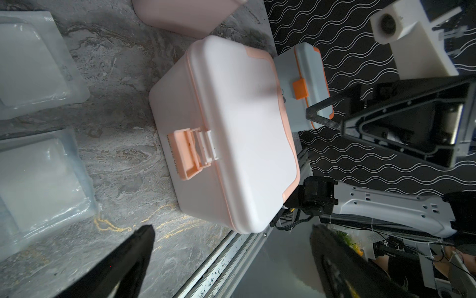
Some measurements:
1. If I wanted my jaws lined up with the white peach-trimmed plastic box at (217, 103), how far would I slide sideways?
Left by 1.8 cm
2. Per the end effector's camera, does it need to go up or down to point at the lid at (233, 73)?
Up
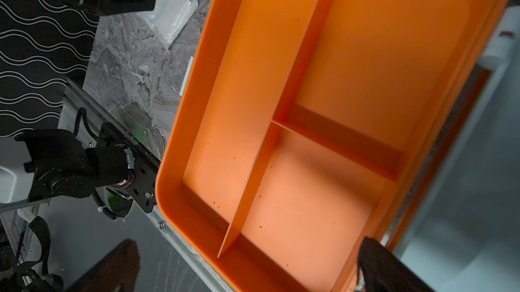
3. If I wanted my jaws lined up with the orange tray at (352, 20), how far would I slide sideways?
Right by 6.2 cm
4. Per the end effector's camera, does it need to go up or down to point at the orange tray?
Up
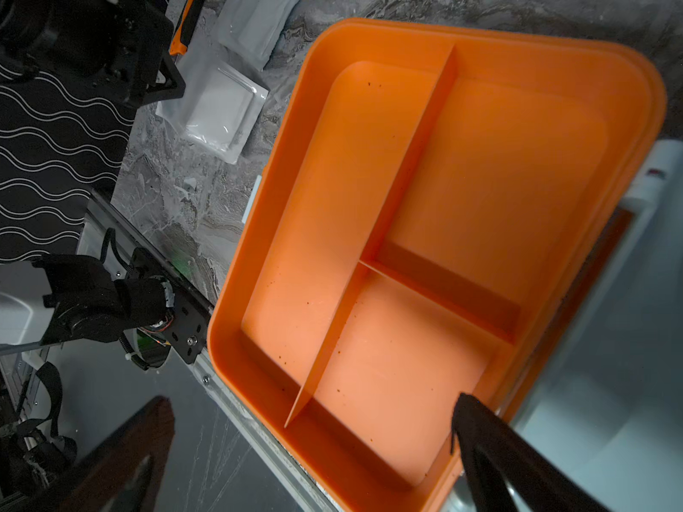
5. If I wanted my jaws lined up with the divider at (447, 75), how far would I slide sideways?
Right by 6.4 cm
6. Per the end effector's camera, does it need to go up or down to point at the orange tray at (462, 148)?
Up
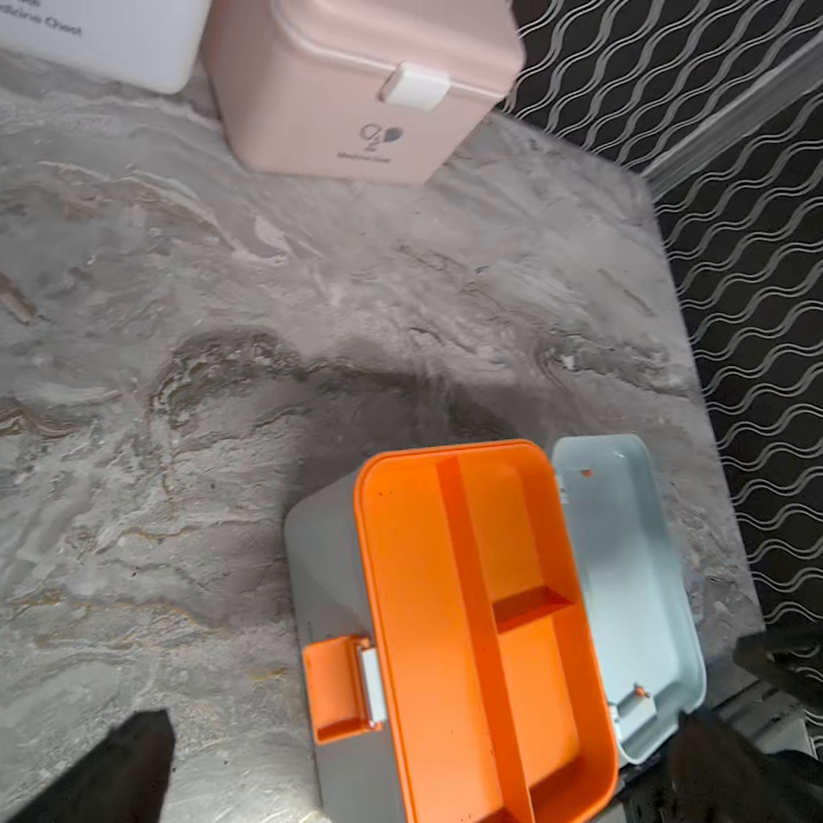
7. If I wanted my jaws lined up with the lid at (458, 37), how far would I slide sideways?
Right by 2.3 cm
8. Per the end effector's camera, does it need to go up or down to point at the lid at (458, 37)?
Up
